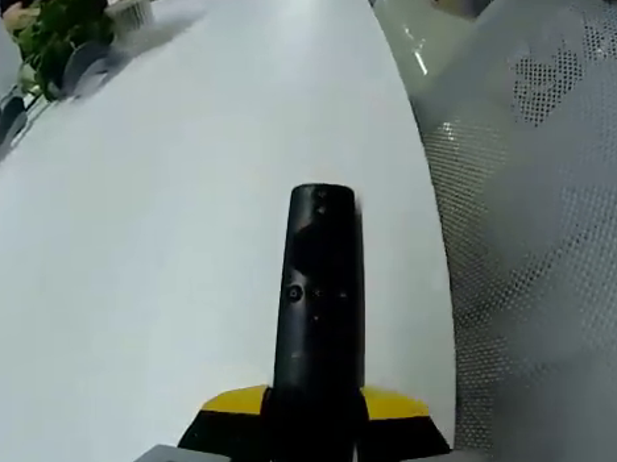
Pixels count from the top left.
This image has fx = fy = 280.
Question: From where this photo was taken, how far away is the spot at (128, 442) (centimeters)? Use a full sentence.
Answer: Relative to the camera, the spot at (128, 442) sits at a depth of 10.0 centimeters.

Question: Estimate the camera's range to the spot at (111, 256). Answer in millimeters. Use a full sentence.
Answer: Relative to the camera, the spot at (111, 256) sits at a depth of 161 millimeters.

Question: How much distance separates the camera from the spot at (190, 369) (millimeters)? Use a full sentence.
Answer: The spot at (190, 369) appears at a camera distance of 126 millimeters.

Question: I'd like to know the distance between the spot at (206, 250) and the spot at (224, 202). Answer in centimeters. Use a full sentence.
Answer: The spot at (224, 202) lies at a distance from the spot at (206, 250) of about 3.6 centimeters.

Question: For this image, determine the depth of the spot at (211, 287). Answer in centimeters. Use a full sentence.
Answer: The spot at (211, 287) sits 14.8 centimeters from the camera.

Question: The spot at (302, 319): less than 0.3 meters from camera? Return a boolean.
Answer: true

